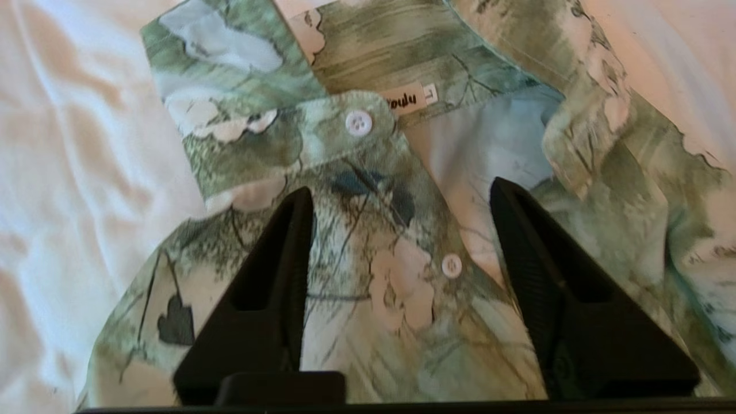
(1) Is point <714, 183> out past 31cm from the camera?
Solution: No
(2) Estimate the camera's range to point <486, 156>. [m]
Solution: Looks like 0.192m.
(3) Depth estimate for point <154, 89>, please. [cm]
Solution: Estimated at 19.6cm.
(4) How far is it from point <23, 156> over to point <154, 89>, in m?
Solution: They're about 0.073m apart.
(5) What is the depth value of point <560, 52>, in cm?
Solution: The depth is 13.7cm.
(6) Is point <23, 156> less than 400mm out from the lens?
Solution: Yes
